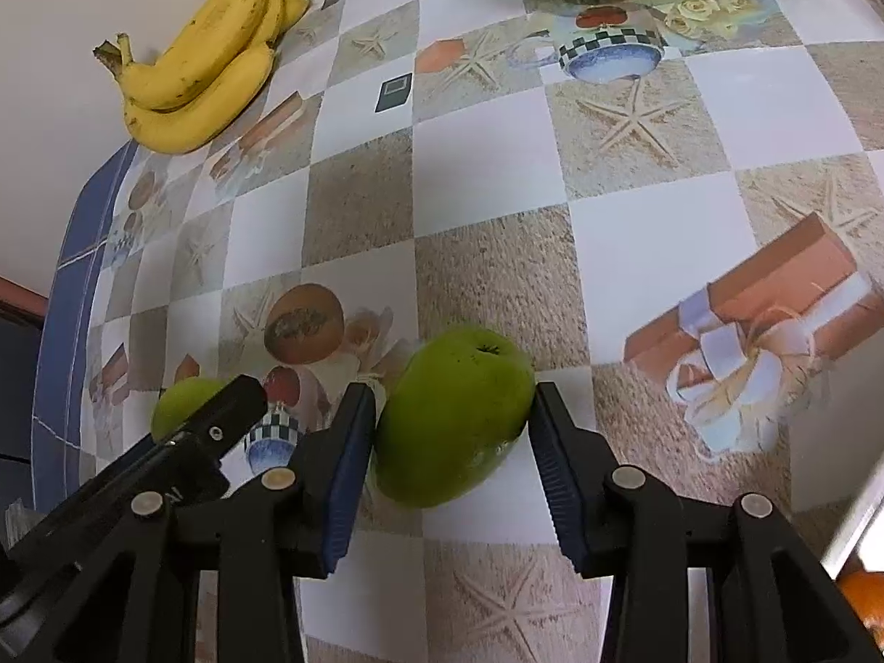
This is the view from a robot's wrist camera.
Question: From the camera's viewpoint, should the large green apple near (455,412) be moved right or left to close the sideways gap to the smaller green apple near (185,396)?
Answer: left

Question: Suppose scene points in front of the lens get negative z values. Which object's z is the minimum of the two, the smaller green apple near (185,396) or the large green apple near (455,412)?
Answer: the smaller green apple

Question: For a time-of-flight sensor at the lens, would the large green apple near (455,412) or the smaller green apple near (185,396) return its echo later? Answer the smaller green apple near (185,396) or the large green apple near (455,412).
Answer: the smaller green apple

